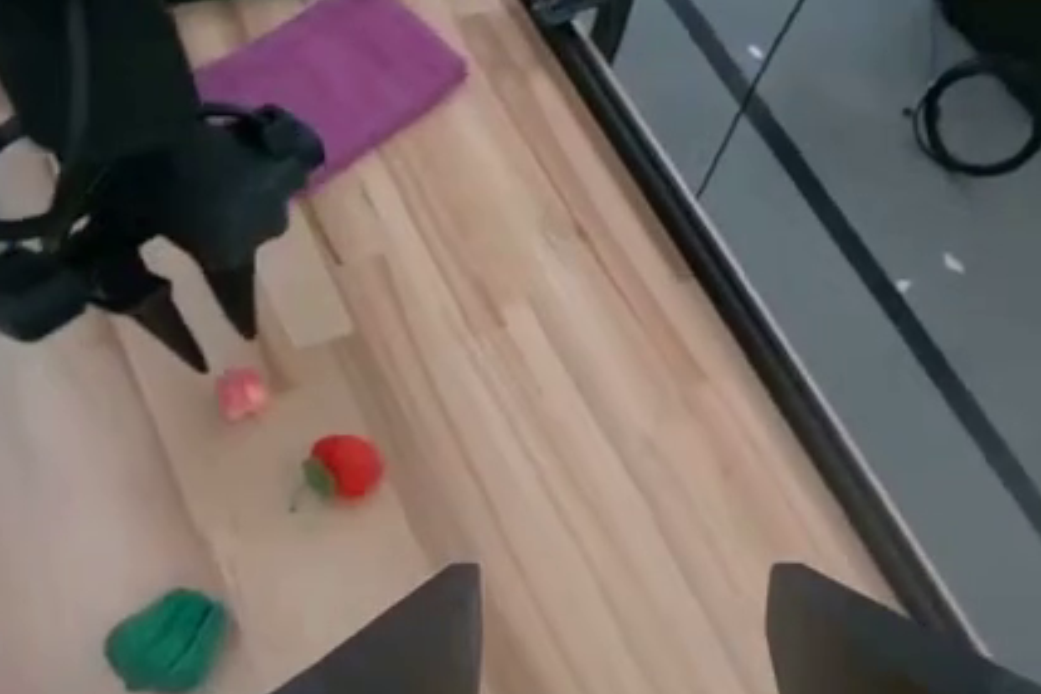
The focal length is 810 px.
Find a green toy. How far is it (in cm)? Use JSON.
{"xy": [167, 642], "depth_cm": 40.4}
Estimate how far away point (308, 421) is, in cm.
50.5
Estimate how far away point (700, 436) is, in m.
0.569
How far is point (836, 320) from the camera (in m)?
1.758
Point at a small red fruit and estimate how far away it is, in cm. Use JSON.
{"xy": [345, 466], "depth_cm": 47.0}
